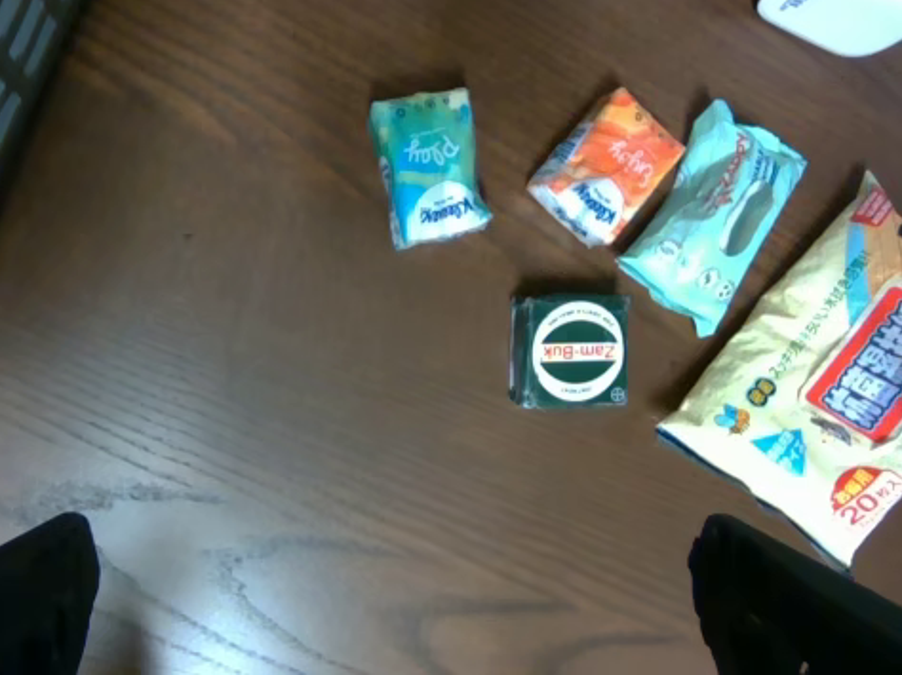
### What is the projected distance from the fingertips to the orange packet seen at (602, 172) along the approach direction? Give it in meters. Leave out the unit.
0.264

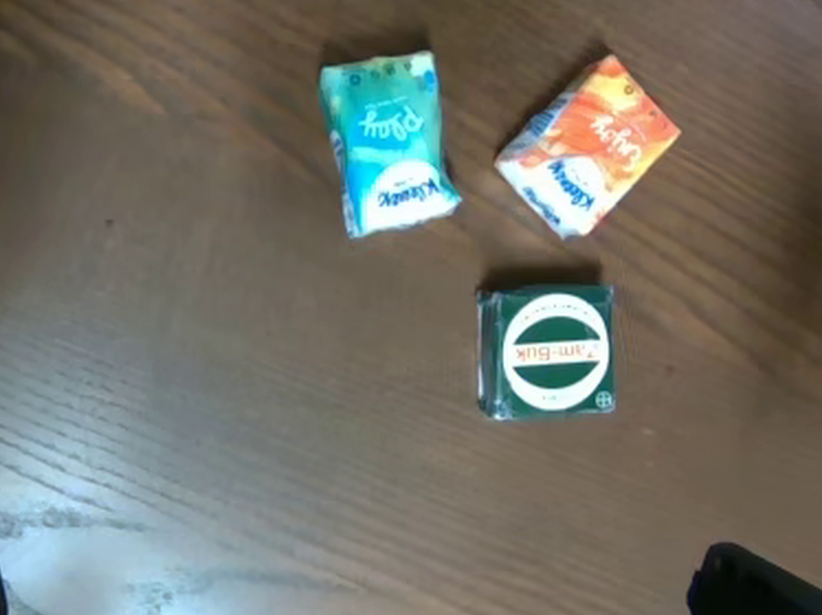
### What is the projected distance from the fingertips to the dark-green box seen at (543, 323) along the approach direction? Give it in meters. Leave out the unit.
0.238

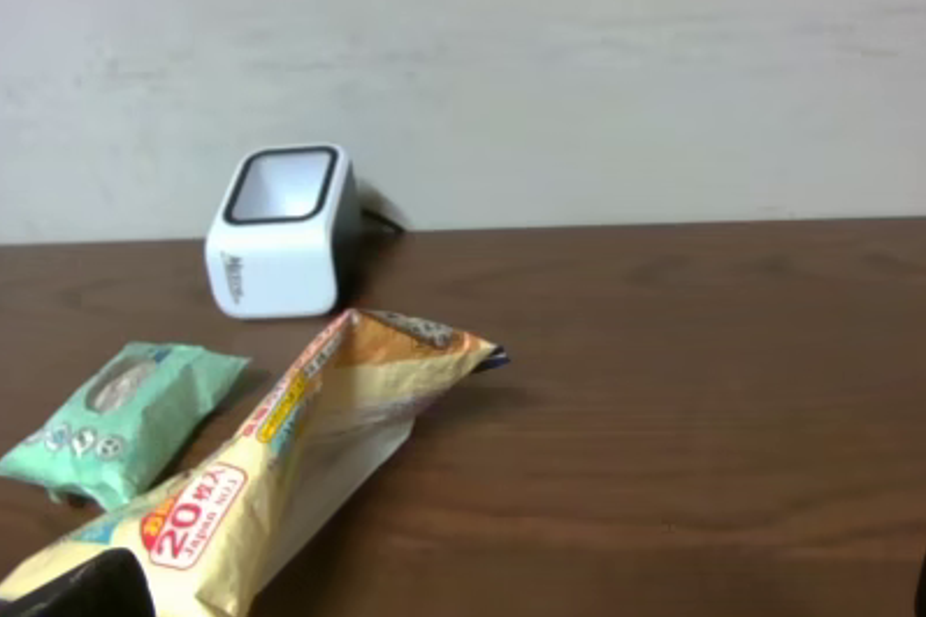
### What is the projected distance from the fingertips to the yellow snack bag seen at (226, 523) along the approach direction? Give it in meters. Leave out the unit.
0.128

